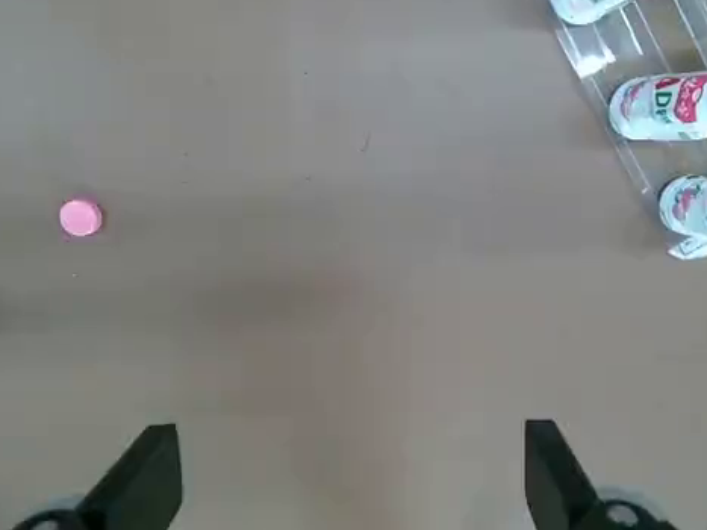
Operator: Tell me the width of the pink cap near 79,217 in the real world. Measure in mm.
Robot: 46 mm
